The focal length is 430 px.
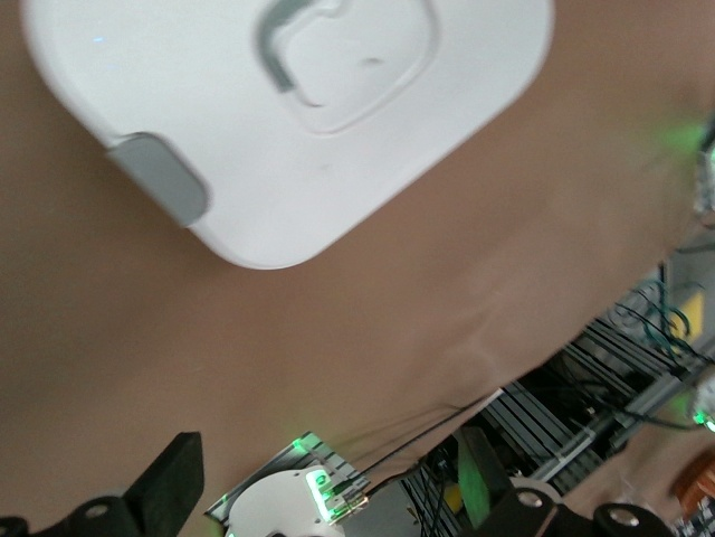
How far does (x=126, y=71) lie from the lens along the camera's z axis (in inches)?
9.73

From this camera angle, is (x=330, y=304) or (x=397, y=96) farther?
(x=330, y=304)

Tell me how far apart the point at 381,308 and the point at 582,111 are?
0.404 metres

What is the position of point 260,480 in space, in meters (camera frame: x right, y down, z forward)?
(-0.152, 0.314, 0.654)

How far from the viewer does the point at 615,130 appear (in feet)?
2.176

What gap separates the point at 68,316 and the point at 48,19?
311mm

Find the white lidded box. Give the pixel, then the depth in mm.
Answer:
[335, 168], 328 mm

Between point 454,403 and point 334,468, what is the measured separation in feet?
0.809

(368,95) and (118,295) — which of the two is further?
(118,295)

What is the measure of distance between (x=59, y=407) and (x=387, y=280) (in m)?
0.417

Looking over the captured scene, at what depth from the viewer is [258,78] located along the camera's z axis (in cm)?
27.8

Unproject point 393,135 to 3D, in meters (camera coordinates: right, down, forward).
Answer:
(0.025, -0.107, 0.337)

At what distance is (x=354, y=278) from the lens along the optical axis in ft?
1.884

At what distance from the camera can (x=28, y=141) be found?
36.6 cm

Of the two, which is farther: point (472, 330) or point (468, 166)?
point (472, 330)

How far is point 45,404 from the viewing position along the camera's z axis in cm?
47.2

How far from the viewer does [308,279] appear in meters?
0.545

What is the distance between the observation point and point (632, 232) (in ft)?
2.628
